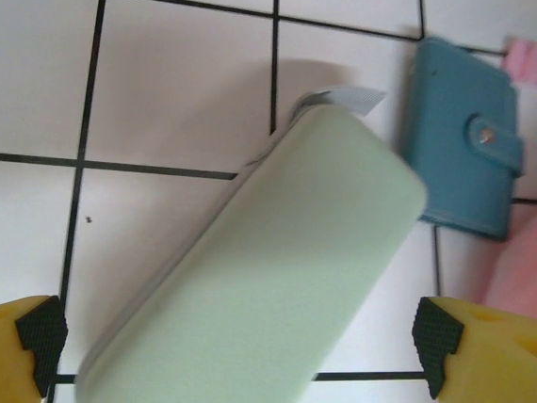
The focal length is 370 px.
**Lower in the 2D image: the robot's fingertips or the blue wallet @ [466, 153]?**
the robot's fingertips

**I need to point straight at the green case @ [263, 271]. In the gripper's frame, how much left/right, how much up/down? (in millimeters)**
right: 10 millimeters, down: 28 millimeters

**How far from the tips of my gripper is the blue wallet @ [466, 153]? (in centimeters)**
18.3 centimeters

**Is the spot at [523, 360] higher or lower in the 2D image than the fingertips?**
lower

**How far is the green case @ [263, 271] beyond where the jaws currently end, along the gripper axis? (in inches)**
2.0 inches

